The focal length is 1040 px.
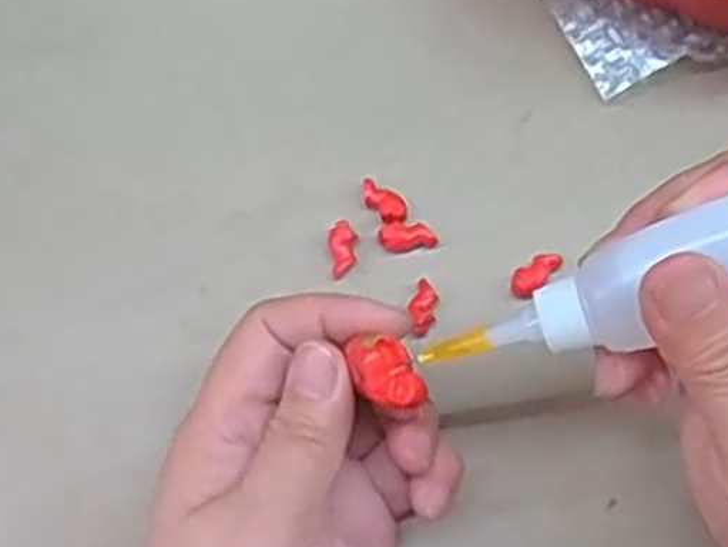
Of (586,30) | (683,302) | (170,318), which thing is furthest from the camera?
(586,30)

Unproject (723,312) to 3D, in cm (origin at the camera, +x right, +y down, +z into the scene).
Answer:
(7.6, 0.8, 22.1)

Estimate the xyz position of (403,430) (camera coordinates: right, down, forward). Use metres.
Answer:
(0.011, 0.042, 0.276)

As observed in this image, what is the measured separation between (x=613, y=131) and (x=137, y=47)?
6.59 inches

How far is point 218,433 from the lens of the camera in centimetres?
26.3

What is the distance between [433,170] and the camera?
35.2 cm

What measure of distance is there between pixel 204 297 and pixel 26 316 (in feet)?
0.180

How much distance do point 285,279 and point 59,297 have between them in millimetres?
71

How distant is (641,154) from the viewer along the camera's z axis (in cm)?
34.6

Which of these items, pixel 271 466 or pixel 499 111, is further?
pixel 499 111

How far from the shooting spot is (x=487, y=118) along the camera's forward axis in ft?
1.182

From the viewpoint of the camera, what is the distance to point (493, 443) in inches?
12.40

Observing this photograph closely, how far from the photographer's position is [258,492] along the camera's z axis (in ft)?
0.818

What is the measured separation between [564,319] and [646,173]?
11.8cm

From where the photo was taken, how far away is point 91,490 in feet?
0.982

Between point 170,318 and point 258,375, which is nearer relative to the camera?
point 258,375

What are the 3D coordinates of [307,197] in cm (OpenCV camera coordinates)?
(-1.9, -2.5, 34.7)

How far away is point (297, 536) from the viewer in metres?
0.247

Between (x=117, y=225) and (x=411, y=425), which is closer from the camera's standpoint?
(x=411, y=425)

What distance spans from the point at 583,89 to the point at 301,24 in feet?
0.335

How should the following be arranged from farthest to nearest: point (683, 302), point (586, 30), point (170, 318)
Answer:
point (586, 30) > point (170, 318) > point (683, 302)

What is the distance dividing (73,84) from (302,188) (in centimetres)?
8.9

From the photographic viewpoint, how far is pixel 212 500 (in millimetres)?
252
